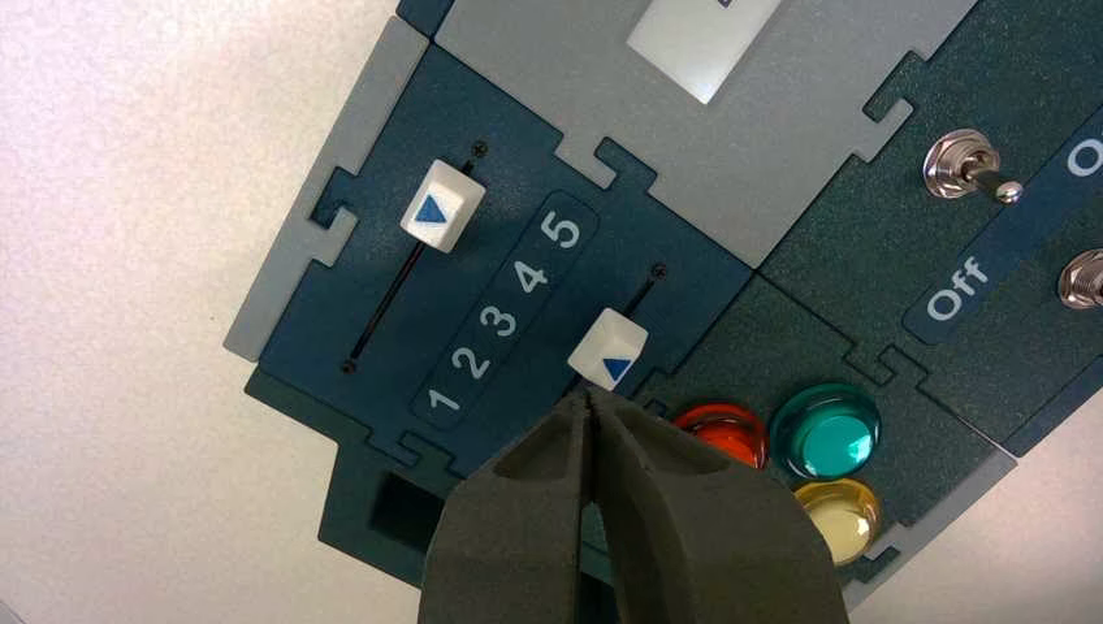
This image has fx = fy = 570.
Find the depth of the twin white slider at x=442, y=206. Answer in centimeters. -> 12.8 centimeters.
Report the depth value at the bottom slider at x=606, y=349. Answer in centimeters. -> 14.2 centimeters.
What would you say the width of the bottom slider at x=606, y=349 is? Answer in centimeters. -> 1.4 centimeters.
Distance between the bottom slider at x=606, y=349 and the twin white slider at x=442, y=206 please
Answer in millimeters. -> 53 millimeters.
